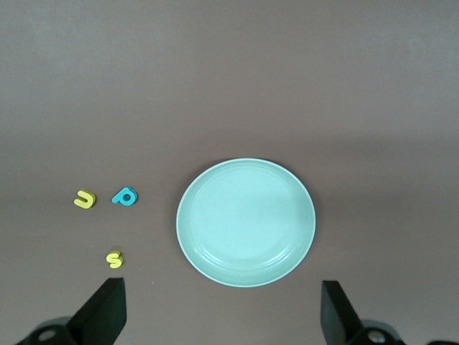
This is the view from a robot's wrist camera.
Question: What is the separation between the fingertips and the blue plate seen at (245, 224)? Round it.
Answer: 13 inches

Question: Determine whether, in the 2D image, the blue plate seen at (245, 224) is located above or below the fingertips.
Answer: above

